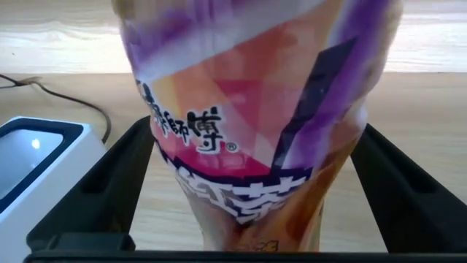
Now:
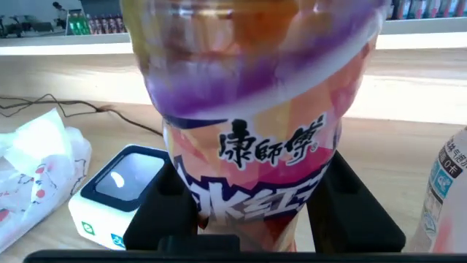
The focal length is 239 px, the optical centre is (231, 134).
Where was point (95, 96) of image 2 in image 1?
[17, 67]
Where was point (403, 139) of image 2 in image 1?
[397, 92]
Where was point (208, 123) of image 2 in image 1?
moved
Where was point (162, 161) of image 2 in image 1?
[60, 136]
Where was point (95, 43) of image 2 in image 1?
out of view
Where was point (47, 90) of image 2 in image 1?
out of view
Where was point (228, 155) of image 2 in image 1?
moved
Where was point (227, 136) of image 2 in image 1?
moved
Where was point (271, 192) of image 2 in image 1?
on the gripper
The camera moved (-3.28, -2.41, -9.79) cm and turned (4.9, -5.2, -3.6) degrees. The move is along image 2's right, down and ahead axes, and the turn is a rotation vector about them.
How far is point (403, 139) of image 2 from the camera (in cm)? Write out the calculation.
Match in image 1: (397, 92)
Lens distortion: small
With the camera's turn undone = (397, 92) rotated by (-4.9, 5.2, 3.6) degrees = (431, 122)
Parallax in x = 431 - 403 = 28 px
Pixels from centre = 431 - 231 = 200 px
Depth = (focal length · move right - pixels from centre · move ahead) / parallax = (239 · (-3.28) - 200 · (-9.79)) / 28 = (-783.92 - (-1958)) / 28 = 1174.08 / 28 = 41.9 cm
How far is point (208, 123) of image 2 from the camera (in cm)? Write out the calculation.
Match in image 1: it moved, so can't triangulate
Depth ≈ 6.0 cm
